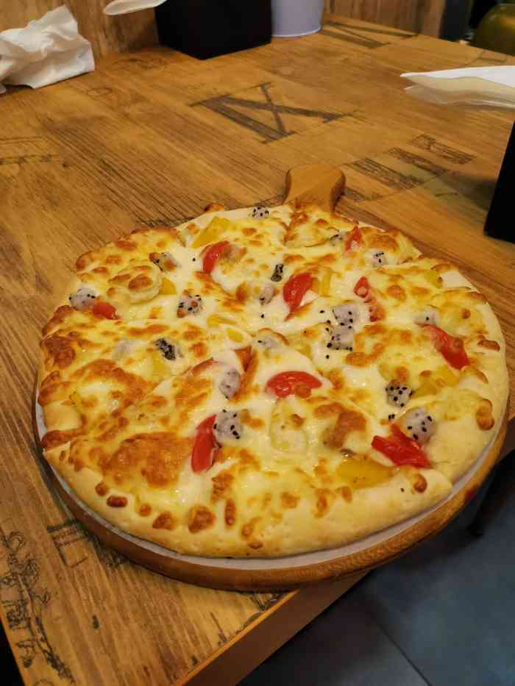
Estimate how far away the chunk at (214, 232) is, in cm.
36.6
